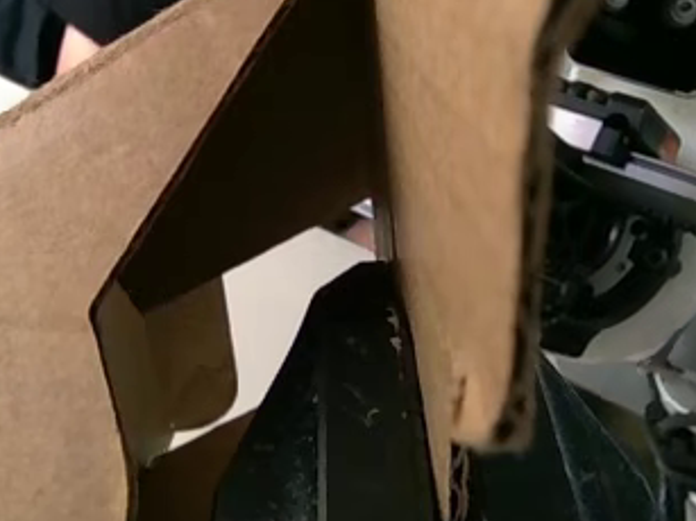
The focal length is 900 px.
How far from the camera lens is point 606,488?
0.07 meters

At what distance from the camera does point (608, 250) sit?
0.20 metres

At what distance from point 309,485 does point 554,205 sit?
0.14m

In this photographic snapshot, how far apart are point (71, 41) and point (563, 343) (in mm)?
775

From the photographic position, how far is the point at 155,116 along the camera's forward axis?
0.250ft

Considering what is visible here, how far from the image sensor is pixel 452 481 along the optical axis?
0.209 ft

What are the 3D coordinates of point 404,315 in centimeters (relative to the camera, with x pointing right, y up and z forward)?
(0.5, -0.5, 7.6)

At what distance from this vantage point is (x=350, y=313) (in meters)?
0.08

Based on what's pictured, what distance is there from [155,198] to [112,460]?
2.2 centimetres

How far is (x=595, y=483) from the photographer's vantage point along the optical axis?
68 millimetres

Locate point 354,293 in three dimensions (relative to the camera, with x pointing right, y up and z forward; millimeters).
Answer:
(1, -3, 79)

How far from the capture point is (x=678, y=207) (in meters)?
0.18

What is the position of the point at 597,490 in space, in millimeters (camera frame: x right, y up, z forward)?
(19, -17, 68)

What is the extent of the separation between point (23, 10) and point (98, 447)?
94.0cm

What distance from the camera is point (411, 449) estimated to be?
66mm

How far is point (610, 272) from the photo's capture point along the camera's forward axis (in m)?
0.21
